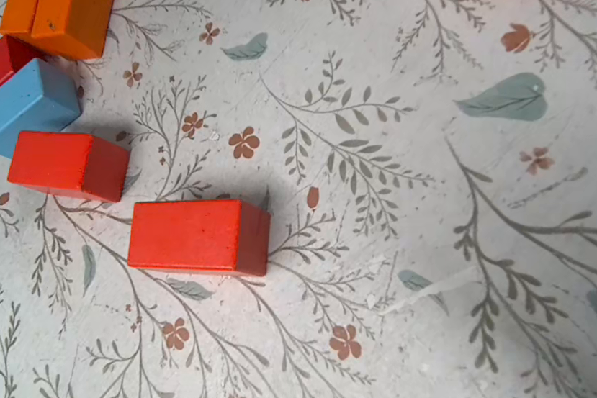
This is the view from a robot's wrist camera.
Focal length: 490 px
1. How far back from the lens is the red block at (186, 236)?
21.5 centimeters
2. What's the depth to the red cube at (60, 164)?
25.7 centimeters
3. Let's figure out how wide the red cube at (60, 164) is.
3.1 centimeters
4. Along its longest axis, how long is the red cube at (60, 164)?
6.4 centimeters
